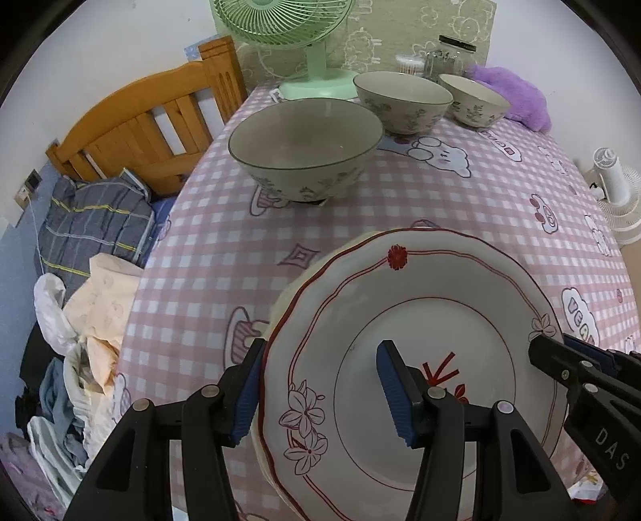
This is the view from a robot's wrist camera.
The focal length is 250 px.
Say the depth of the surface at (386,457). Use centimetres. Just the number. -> 10.5
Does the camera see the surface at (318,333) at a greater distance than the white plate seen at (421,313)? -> no
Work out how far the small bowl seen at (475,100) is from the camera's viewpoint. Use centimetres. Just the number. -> 22.5
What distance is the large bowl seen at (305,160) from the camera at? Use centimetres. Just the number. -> 22.1
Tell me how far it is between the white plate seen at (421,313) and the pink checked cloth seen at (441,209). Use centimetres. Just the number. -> 13.5
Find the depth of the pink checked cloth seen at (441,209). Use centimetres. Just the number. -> 21.7
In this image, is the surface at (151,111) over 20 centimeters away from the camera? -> yes
